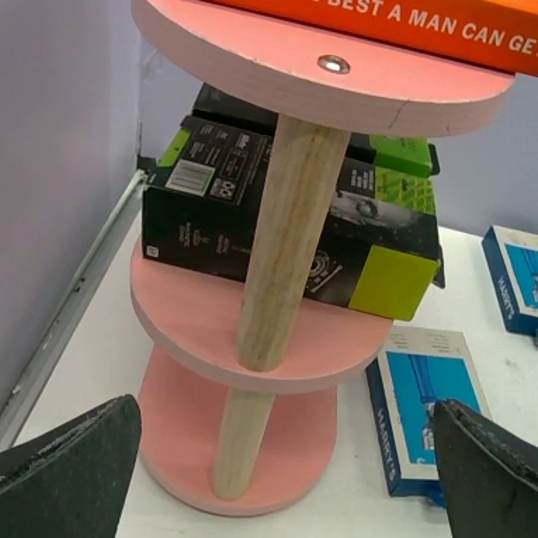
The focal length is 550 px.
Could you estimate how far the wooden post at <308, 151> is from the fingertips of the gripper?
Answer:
11.4 cm, roughly.
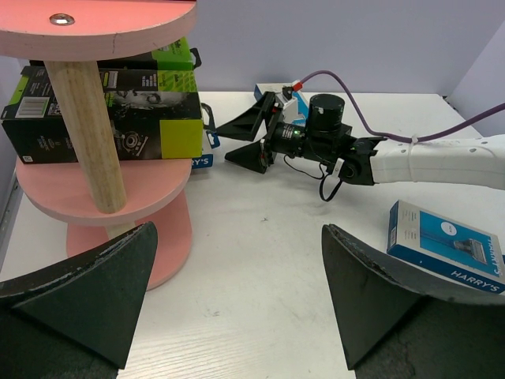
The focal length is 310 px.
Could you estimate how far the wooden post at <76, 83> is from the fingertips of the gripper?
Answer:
13.9 cm, roughly.
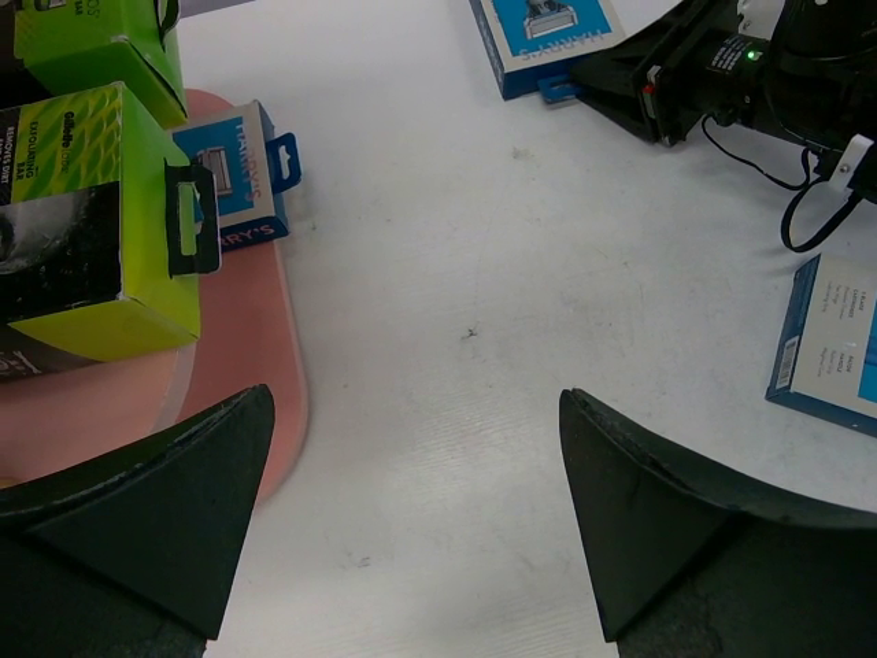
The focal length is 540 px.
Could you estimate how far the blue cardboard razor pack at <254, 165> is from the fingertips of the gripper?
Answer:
34.0 cm, roughly.
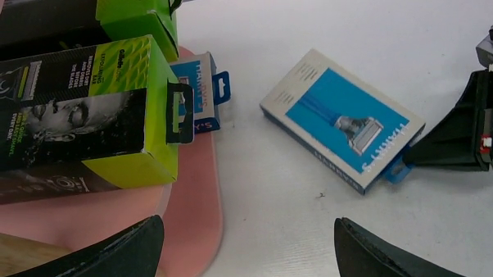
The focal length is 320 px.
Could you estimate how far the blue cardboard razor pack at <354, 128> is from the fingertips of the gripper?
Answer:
30.9 cm, roughly.
